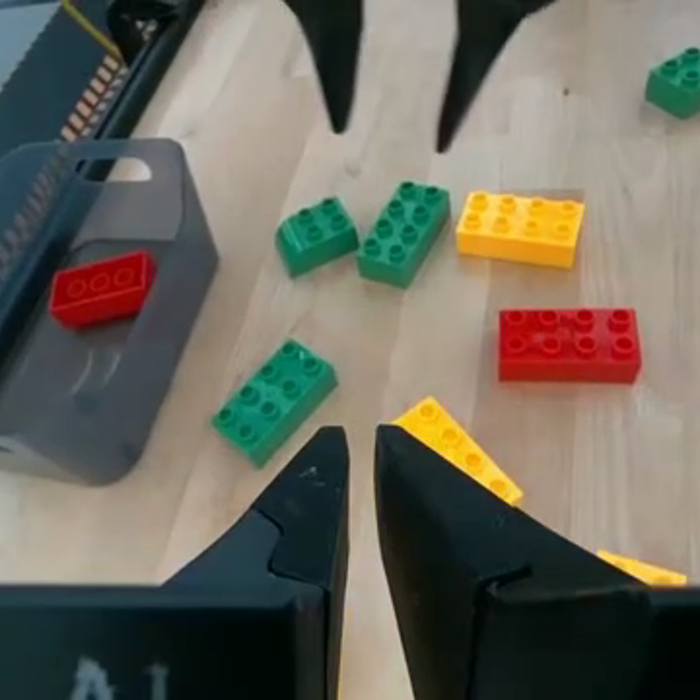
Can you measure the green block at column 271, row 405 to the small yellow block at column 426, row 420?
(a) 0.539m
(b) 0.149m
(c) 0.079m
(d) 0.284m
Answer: c
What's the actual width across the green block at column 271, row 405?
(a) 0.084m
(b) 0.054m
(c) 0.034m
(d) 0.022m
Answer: c
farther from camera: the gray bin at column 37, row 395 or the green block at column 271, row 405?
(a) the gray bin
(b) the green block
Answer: a
